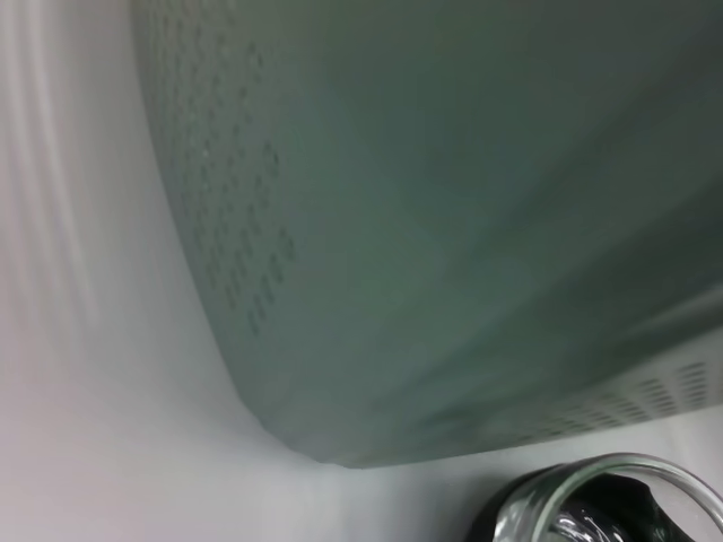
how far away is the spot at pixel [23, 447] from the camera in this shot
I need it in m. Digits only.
0.179
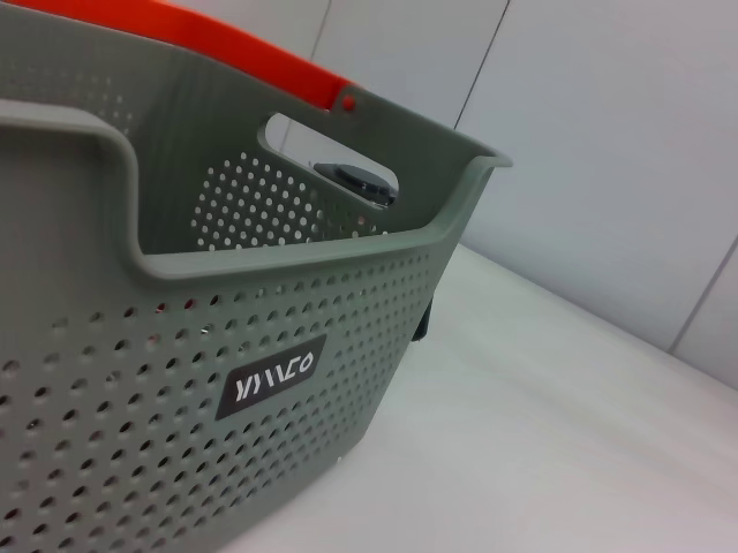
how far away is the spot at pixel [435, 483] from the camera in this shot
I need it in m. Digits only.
0.419
